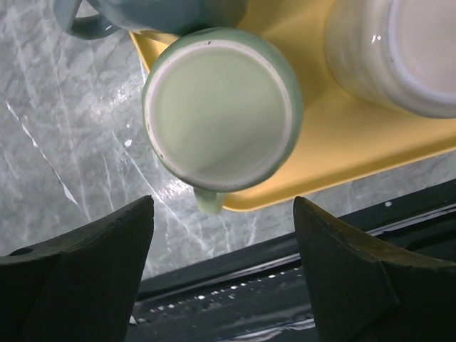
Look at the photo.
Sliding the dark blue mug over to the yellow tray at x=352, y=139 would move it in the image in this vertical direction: down.
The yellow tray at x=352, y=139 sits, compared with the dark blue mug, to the right in the photo.
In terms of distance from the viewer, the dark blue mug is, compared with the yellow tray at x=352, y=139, closer.
